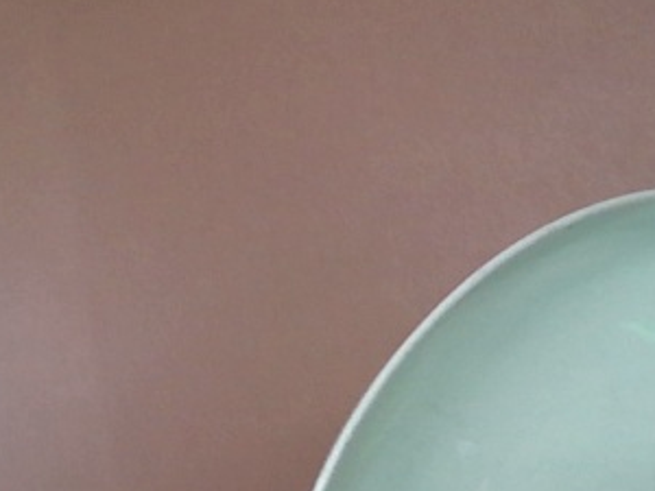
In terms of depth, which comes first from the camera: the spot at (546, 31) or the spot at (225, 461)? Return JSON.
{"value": "spot at (546, 31)"}

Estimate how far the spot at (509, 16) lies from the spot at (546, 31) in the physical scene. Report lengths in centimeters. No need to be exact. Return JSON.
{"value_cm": 2}

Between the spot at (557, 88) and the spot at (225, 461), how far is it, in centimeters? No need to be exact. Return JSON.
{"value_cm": 24}

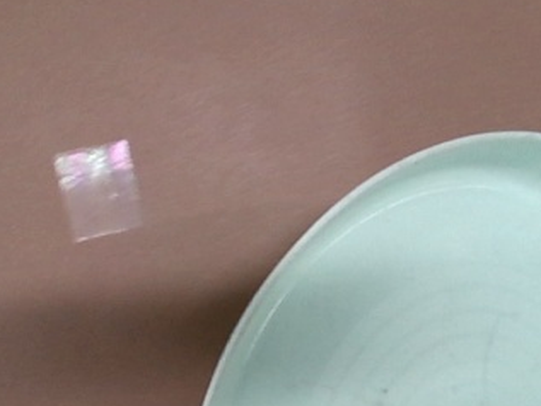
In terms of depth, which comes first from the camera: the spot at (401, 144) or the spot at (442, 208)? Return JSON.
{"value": "spot at (442, 208)"}

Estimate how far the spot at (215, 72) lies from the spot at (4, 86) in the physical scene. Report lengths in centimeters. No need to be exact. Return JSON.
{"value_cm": 7}

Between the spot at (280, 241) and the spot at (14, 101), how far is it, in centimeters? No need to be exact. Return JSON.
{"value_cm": 10}

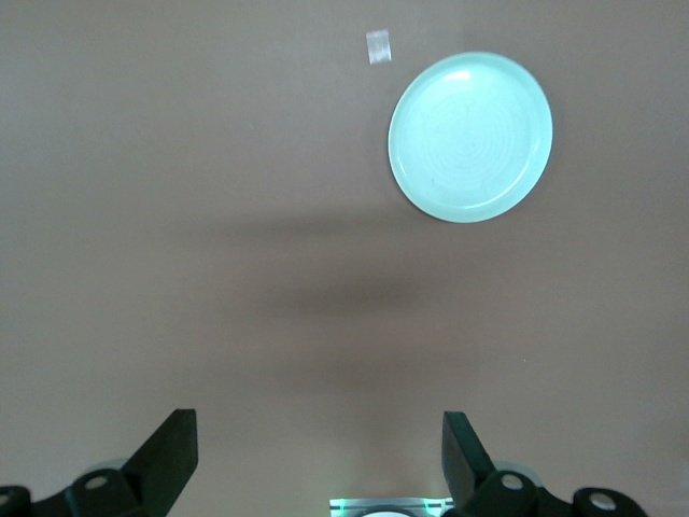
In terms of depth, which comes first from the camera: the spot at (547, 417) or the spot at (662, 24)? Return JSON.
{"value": "spot at (662, 24)"}

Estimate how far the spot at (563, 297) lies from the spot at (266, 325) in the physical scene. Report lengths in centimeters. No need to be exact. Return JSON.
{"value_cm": 39}

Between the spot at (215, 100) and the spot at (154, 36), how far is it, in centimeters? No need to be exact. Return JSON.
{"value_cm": 9}

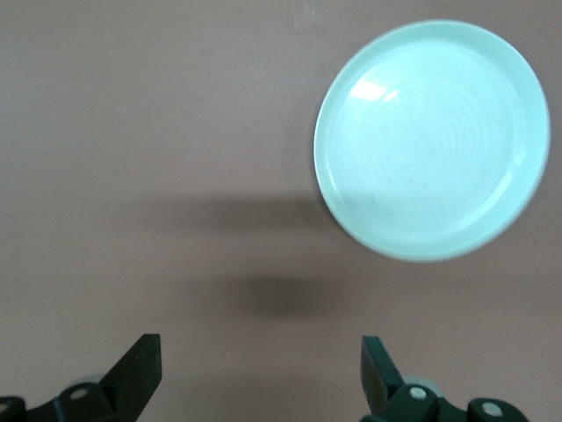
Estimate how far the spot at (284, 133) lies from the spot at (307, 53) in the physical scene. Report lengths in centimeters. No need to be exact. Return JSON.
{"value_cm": 6}

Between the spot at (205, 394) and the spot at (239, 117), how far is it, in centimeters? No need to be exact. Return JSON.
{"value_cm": 26}

